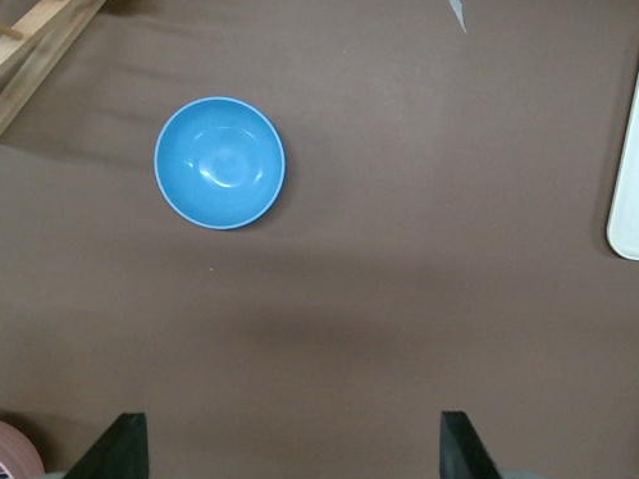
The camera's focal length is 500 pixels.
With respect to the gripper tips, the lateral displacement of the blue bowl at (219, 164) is 4.2 inches left.
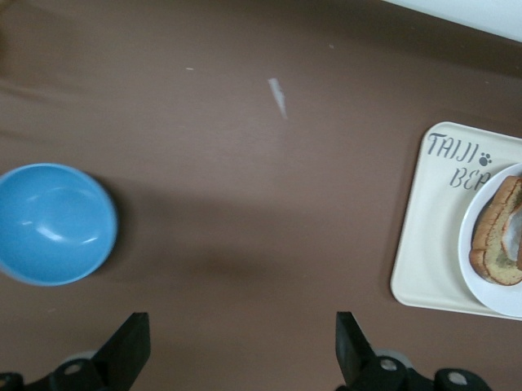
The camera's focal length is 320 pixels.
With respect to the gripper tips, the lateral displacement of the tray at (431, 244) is 10.0 inches right.
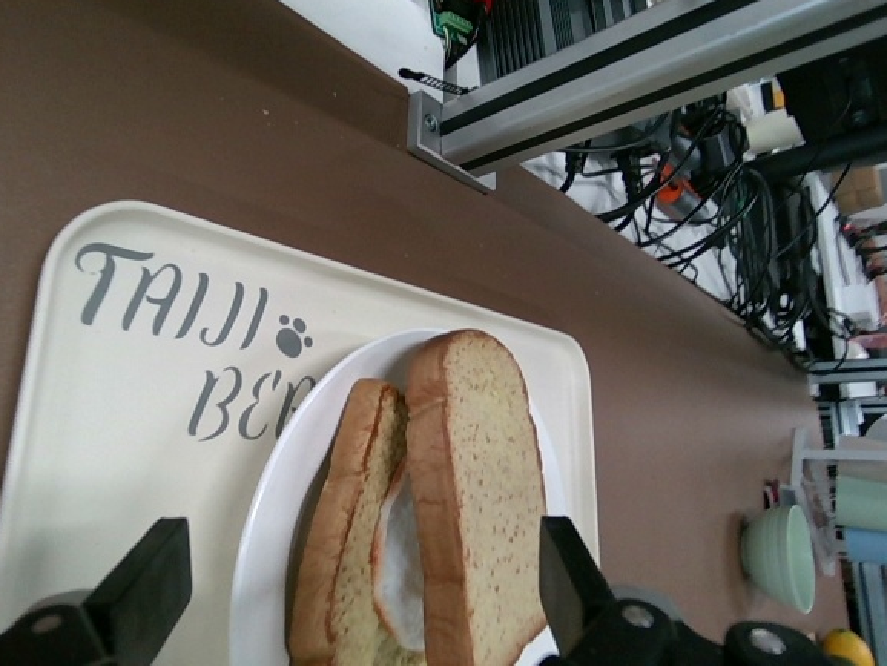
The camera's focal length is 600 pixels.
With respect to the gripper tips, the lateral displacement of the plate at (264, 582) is 1.6 inches left.
